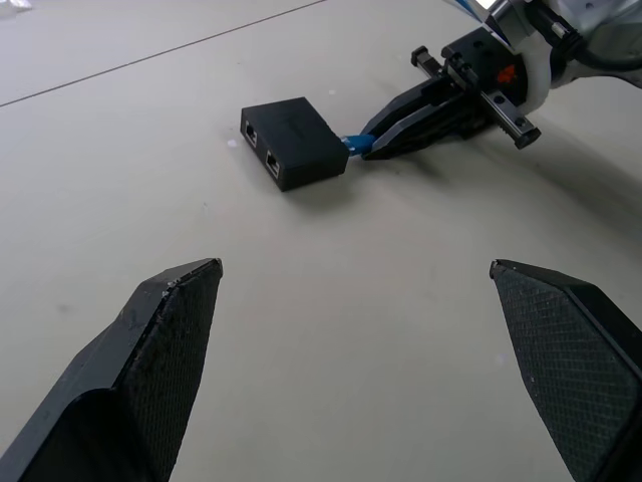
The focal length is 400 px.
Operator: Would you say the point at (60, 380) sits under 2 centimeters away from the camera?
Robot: Nope
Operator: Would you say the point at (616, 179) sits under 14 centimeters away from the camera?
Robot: Nope
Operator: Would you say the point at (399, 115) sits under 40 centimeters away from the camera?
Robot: Yep
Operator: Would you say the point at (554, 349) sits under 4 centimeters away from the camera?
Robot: Nope
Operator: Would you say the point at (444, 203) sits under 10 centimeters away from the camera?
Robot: Nope
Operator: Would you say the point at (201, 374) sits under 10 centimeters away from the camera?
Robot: Yep
